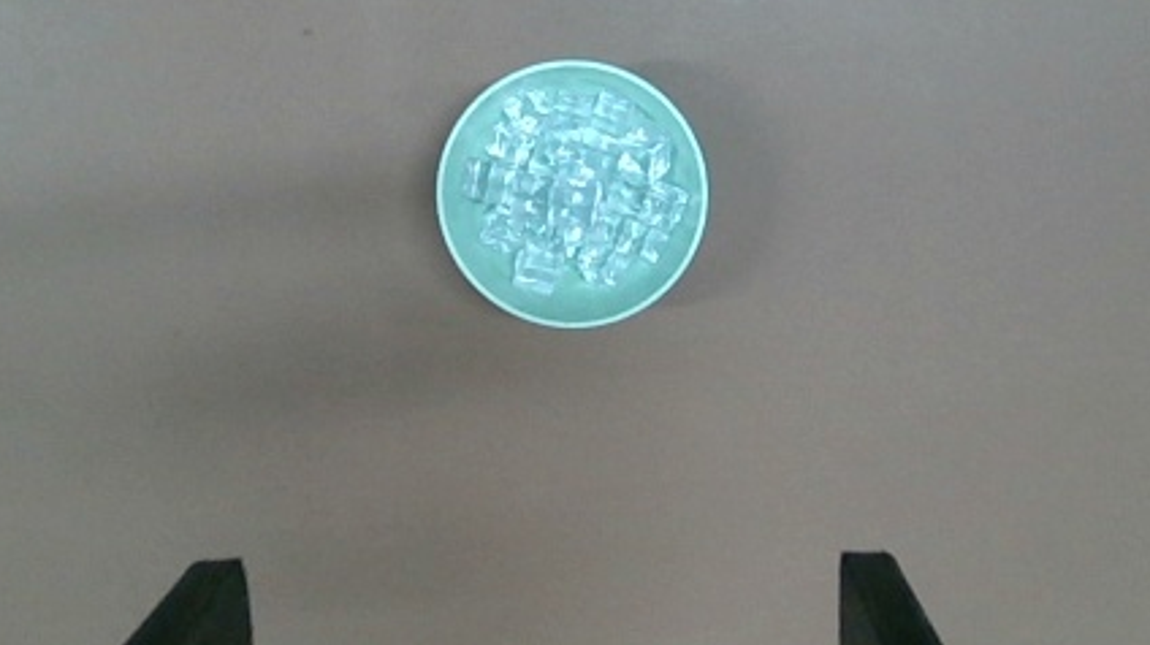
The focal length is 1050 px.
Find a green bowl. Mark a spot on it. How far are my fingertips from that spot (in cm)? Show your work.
Where the fingertips would meet: at (544, 578), depth ≈ 16.4 cm
Green bowl: at (573, 307), depth ≈ 55.1 cm
Ahead = object depth - fingertip depth = 55.1 - 16.4 = 38.7 cm
Right of the fingertips ≈ -1.0 cm
Down from the fingertips ≈ -0.2 cm
Straight-line distance = sqrt(ahead^2 + right^2 + down^2) = sqrt(38.7^2 + (-1.0)^2 + (-0.2)^2) = 38.7 cm
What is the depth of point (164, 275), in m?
0.585
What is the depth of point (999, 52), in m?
0.561
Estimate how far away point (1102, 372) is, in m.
0.588
